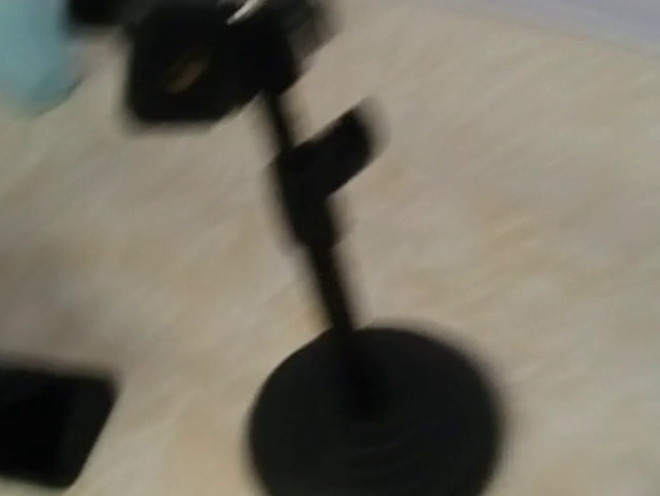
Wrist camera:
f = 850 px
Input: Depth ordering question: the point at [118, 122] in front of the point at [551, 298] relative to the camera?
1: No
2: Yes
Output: 1: No
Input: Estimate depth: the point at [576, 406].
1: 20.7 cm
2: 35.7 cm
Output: 2: 35.7 cm
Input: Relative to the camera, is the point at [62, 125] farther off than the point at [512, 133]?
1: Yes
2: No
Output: 1: Yes
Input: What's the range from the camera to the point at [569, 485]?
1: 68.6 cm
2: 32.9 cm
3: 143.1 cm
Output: 2: 32.9 cm
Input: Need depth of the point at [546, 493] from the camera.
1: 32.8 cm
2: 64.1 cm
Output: 1: 32.8 cm
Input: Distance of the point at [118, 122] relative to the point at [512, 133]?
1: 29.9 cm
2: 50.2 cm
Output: 1: 29.9 cm
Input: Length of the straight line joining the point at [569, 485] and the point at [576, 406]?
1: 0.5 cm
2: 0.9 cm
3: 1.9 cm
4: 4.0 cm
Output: 4: 4.0 cm
